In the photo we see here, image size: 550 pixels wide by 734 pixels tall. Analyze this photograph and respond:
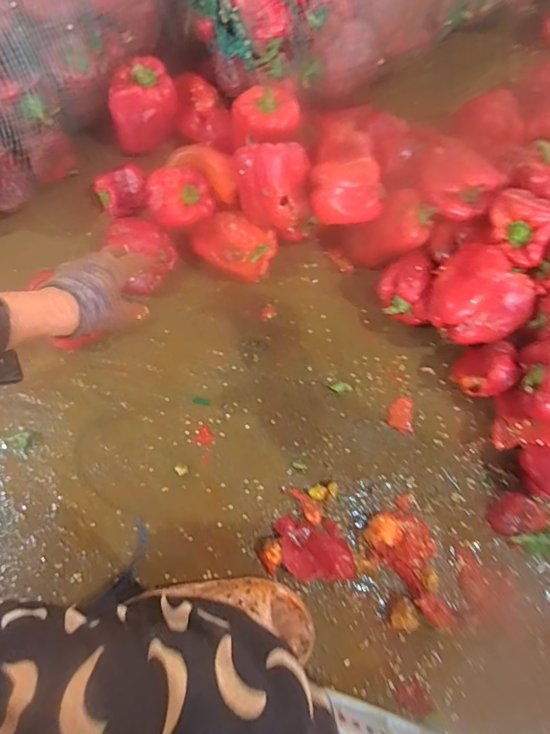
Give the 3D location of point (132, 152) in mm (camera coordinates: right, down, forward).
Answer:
(-230, -346, 746)

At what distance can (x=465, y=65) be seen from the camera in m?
0.82

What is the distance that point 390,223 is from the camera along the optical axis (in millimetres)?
603

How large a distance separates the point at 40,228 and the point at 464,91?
76.3 centimetres

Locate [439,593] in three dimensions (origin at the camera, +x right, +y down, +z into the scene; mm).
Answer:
(203, 279, 560)

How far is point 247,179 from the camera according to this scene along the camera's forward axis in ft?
1.93

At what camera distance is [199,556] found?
58.7 centimetres

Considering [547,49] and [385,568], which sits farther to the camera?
[547,49]

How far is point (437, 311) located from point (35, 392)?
0.55m

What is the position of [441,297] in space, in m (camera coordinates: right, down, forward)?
(0.209, -0.087, 0.574)

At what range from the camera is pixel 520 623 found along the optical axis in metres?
0.55

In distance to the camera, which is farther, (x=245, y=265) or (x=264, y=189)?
(x=245, y=265)

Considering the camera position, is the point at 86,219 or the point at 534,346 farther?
the point at 86,219

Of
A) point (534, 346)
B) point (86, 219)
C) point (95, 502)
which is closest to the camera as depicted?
point (534, 346)

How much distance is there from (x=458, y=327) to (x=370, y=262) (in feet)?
0.53

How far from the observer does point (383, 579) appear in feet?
1.80

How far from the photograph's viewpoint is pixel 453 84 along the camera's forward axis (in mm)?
822

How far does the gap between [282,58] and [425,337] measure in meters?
0.45

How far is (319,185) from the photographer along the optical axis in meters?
0.59

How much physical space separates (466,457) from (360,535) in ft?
0.58

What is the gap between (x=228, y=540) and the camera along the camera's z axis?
59.3cm

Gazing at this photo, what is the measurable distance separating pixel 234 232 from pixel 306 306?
14.7 centimetres

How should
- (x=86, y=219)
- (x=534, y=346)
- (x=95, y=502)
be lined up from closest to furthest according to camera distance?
(x=534, y=346) → (x=95, y=502) → (x=86, y=219)
